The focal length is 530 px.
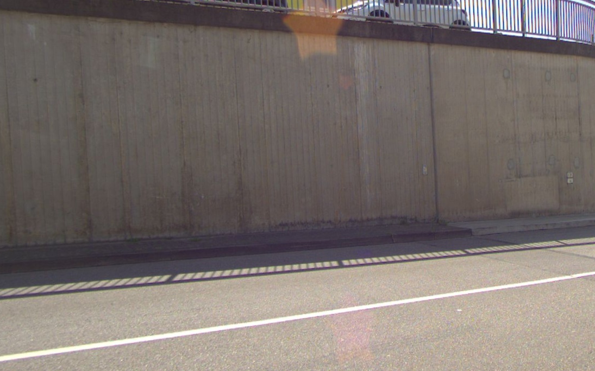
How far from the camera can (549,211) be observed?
1327 centimetres

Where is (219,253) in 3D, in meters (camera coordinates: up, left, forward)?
(-1.00, 1.18, 8.48)

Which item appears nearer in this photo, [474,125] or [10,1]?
[10,1]

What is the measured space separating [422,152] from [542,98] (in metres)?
4.28

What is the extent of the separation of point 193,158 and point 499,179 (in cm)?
749

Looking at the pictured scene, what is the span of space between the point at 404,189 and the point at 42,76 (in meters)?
6.98

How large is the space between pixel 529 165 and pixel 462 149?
238 cm

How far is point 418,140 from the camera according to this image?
1152 cm

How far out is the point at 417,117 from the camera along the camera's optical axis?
452 inches

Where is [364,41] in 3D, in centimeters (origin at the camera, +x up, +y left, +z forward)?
(288, -141, 1093)

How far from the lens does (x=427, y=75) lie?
1159cm

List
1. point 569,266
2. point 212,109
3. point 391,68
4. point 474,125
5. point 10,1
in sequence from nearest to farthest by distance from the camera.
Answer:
point 569,266
point 10,1
point 212,109
point 391,68
point 474,125

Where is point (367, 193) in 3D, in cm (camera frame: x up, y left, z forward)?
(-17, -146, 1102)

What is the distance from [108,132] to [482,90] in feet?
27.2

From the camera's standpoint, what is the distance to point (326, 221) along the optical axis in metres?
10.6

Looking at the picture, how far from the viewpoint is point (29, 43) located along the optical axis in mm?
8420

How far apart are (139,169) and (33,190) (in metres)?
1.53

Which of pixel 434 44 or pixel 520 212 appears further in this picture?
pixel 520 212

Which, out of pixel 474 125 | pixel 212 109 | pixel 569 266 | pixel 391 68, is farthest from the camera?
pixel 474 125

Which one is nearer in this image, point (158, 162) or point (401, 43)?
point (158, 162)

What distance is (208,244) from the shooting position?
856 centimetres

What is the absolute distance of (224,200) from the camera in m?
9.75

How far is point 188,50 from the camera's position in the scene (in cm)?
939
